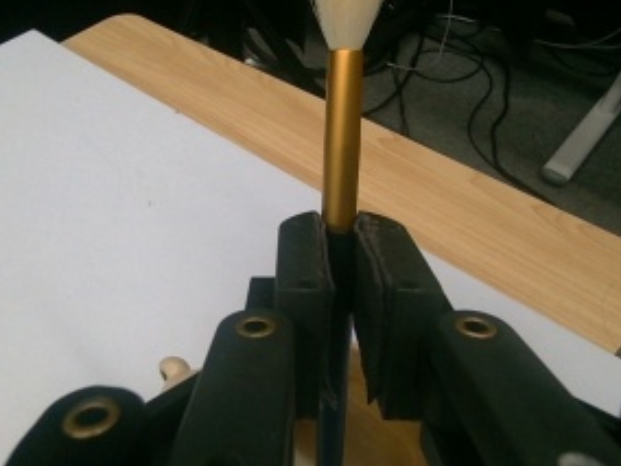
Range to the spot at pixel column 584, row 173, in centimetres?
approx. 130.7 cm

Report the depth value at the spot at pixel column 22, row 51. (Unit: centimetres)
approx. 41.3 cm

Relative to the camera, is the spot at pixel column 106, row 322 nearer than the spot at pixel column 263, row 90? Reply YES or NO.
YES

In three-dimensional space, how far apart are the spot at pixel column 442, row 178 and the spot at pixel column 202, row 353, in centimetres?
approx. 20.8 cm

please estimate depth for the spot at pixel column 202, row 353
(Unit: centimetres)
approx. 24.0 cm

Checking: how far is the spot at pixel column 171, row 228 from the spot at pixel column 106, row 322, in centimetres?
approx. 6.9 cm

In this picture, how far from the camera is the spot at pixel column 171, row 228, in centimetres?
approx. 29.1 cm

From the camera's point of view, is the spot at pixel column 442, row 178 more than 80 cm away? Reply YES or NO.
NO

